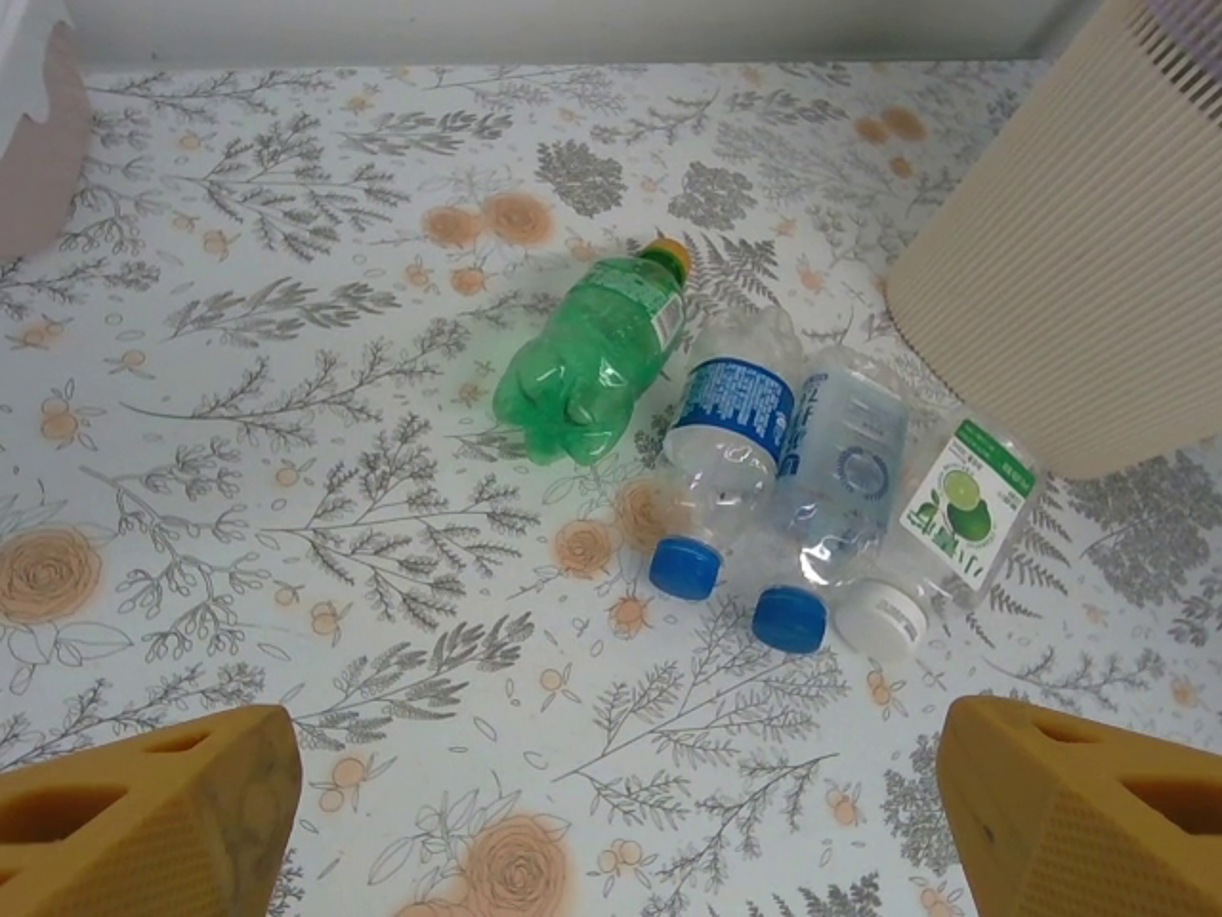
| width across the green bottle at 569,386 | 0.056 meters |
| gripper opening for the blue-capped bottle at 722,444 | 0.053 meters |
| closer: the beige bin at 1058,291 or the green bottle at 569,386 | the green bottle |
